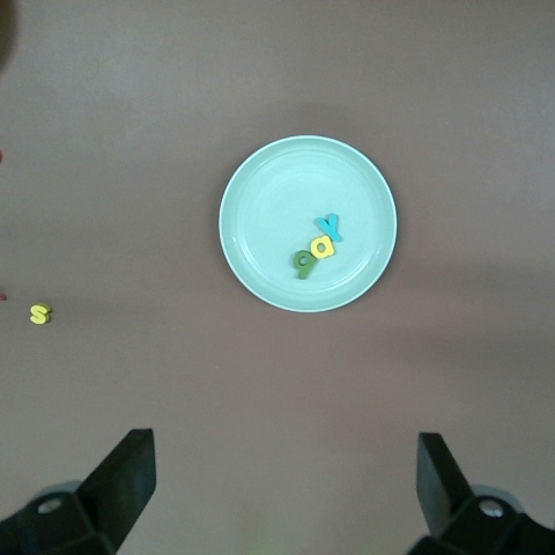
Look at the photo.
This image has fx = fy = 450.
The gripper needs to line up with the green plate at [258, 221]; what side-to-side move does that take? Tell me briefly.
2.2 inches to the left, approximately.
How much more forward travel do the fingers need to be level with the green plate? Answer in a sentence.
That'd be 14.5 inches.
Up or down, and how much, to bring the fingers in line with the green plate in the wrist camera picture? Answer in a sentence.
I'd say 3.3 inches up.
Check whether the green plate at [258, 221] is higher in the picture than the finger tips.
Yes.
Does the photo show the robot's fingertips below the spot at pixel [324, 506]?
No.
